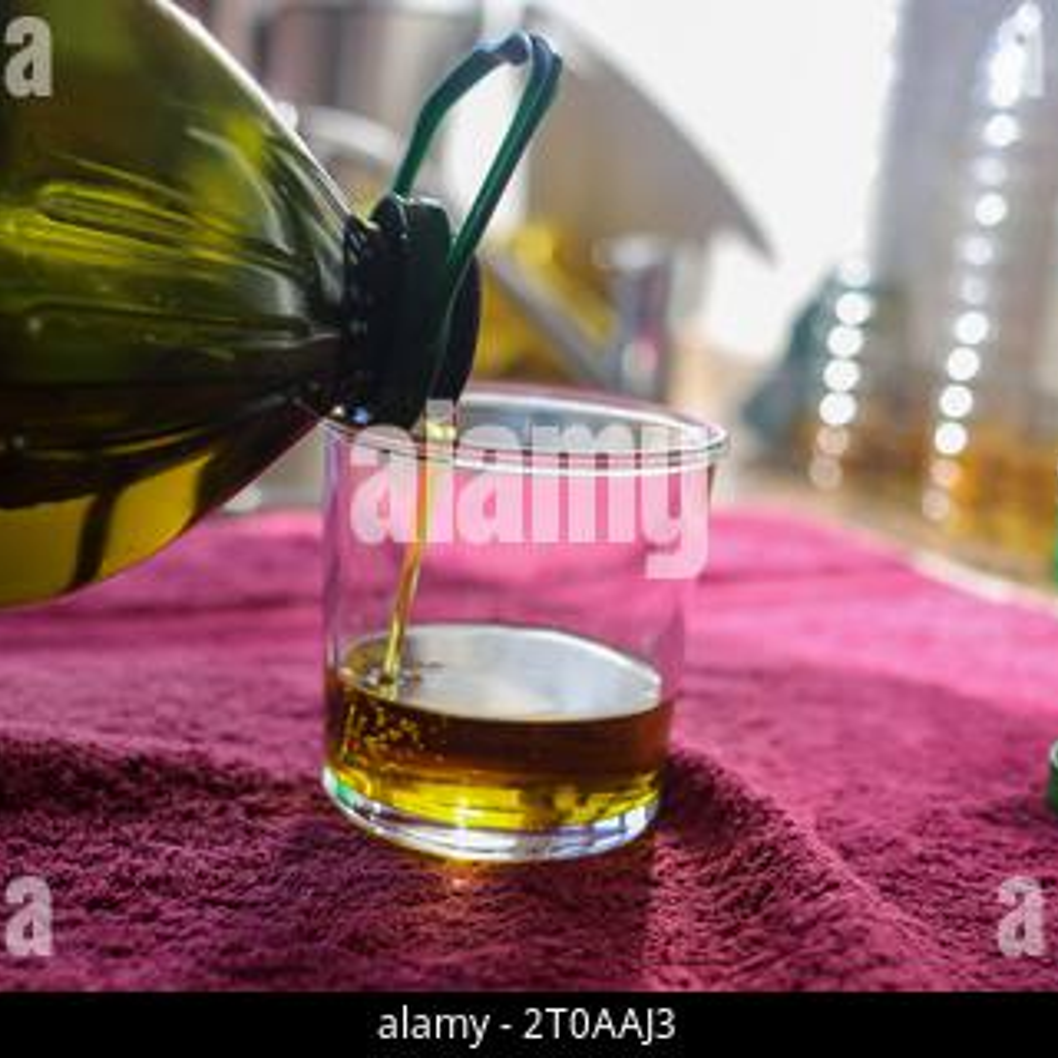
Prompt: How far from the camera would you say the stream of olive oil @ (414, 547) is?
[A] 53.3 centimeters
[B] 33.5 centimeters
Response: A

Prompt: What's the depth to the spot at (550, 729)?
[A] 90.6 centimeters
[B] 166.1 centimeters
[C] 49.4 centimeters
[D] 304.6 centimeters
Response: C

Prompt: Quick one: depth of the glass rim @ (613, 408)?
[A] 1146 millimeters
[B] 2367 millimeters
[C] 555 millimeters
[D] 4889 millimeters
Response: C

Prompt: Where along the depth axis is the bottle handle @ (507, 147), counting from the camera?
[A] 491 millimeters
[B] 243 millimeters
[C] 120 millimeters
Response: A

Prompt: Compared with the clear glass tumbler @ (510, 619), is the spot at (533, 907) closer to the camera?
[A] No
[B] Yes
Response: B

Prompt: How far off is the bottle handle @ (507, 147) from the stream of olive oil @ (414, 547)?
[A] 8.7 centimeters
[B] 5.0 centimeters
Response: A

